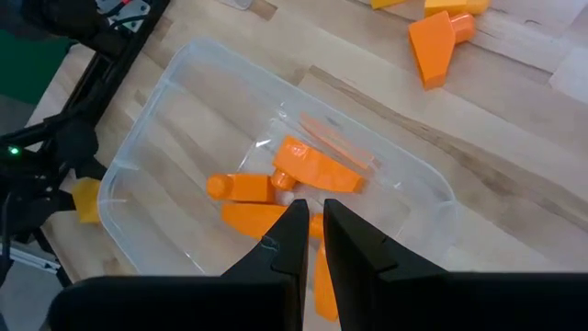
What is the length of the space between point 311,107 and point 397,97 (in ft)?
0.325

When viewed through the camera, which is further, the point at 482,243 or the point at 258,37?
the point at 258,37

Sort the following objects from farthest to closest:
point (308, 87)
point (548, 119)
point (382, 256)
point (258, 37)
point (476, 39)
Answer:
point (258, 37), point (308, 87), point (476, 39), point (548, 119), point (382, 256)

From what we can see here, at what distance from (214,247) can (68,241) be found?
306mm

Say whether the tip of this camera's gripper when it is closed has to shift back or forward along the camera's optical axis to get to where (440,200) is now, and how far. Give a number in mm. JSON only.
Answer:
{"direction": "forward", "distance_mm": 185}

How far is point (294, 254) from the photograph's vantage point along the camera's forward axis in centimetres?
6.6

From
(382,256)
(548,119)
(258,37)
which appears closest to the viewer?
(382,256)

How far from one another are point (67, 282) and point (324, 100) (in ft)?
1.678

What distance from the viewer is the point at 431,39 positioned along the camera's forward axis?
0.952ft

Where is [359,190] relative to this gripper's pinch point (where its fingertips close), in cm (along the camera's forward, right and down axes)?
(21.7, 6.2, 1.1)

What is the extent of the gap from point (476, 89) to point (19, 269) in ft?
2.552

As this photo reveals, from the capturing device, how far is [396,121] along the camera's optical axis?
32.3 centimetres

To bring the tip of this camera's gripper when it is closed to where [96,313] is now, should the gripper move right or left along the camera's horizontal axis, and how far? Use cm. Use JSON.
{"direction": "left", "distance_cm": 3.3}

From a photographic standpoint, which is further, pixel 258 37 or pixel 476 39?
pixel 258 37

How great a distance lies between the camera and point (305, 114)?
0.367 metres

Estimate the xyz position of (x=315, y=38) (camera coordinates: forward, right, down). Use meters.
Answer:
(0.377, 0.028, -0.158)

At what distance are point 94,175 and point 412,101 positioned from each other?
441 mm

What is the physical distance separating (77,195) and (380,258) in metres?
0.539

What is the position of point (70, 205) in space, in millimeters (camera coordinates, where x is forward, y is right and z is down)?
(460, -347, 66)

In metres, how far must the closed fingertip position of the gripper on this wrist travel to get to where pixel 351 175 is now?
0.196

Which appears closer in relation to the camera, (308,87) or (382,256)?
(382,256)

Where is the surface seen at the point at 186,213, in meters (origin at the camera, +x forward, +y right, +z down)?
(0.415, -0.148, 0.070)

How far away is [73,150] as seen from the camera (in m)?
0.389

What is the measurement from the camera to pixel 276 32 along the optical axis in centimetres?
40.3

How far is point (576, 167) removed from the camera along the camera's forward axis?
256 mm

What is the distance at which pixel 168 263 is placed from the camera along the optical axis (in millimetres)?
414

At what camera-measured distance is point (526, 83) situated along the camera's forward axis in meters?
0.280
